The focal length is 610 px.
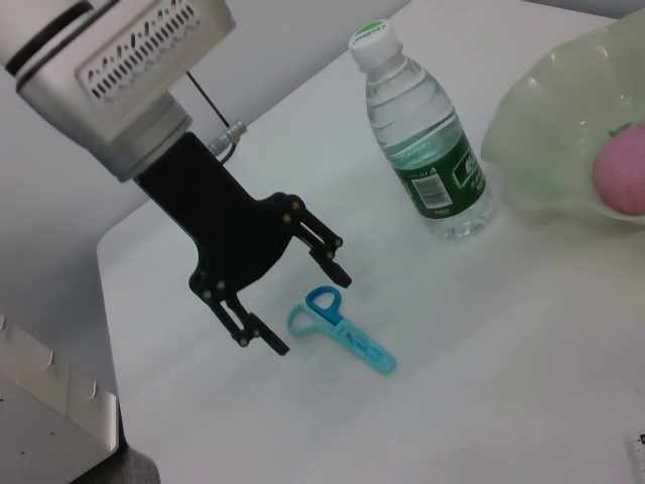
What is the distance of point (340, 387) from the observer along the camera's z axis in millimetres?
447

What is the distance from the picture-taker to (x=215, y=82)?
0.83 m

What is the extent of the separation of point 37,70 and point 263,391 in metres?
0.29

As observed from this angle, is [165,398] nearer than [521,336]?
No

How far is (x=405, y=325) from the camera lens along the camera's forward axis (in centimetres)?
45.6

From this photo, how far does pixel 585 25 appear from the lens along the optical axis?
60.7 centimetres

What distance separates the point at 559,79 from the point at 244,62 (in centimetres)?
47.0

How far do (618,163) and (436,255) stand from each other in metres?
0.15

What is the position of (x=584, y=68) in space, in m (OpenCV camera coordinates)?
(0.202, -0.139, 0.489)

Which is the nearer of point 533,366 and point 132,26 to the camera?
point 132,26

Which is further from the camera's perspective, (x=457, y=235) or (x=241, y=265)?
(x=457, y=235)

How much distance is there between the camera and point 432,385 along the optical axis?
40.8 cm

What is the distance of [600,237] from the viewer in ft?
1.39

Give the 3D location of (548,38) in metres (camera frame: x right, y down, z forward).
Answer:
(0.222, -0.207, 0.624)

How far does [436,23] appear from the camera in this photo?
77.1cm

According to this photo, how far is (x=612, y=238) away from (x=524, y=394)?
0.422 ft

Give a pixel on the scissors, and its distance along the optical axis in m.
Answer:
(343,334), 0.470 m

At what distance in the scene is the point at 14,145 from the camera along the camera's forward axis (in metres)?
0.75
